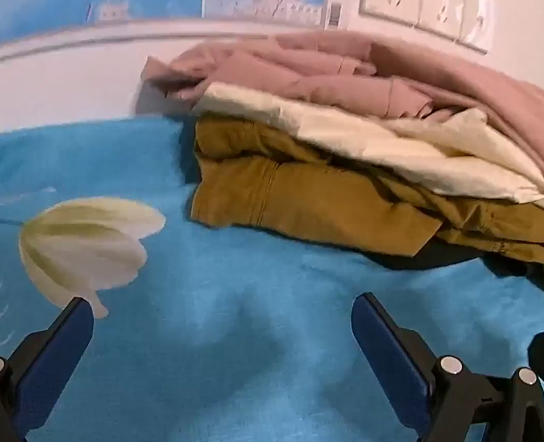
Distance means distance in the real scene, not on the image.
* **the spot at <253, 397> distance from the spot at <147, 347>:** 3.0 inches
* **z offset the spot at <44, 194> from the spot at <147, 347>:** 3.2 inches
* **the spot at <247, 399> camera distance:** 6.8 inches
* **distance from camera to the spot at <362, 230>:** 9.9 inches
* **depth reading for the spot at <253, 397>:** 6.9 inches
